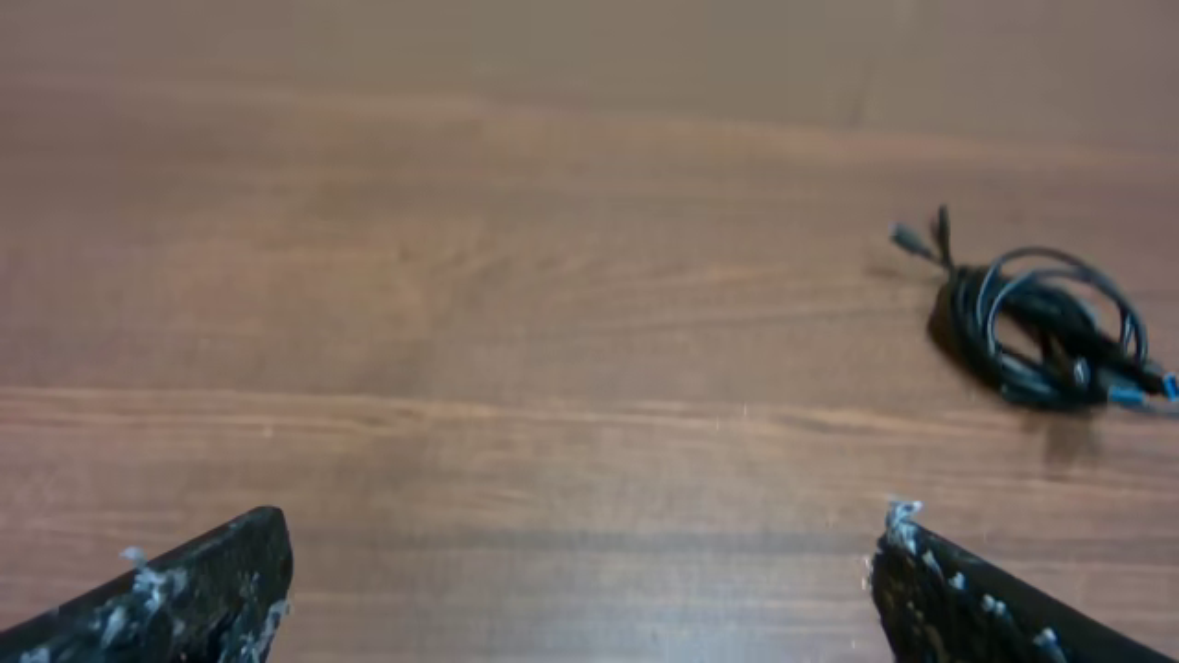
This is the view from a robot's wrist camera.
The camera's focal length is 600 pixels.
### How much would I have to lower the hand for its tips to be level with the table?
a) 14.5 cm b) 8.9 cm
a

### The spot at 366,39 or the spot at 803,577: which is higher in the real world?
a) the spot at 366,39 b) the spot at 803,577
a

